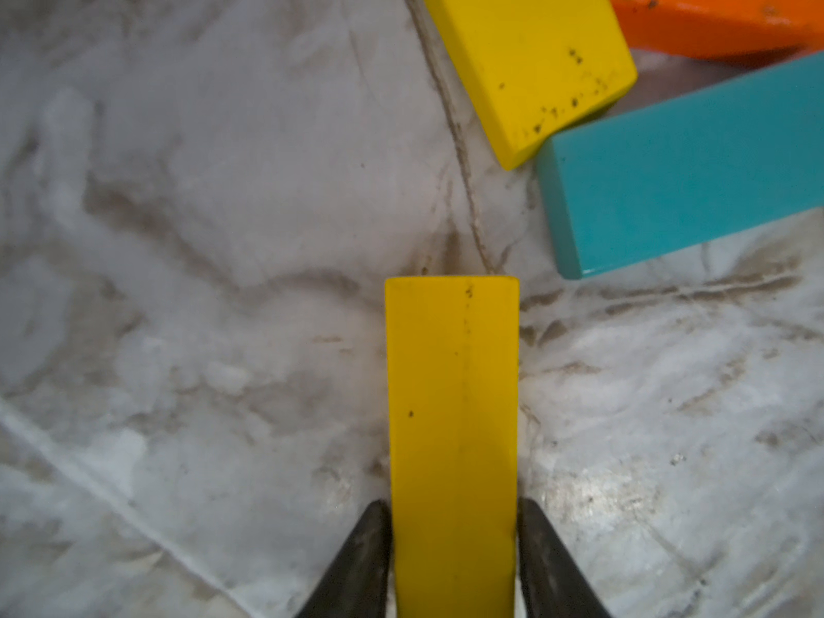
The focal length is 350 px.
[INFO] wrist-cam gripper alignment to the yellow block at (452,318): Left: 0.0 inches; up: 2.1 inches.
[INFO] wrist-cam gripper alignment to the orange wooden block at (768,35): Right: 2.7 inches; up: 4.2 inches.
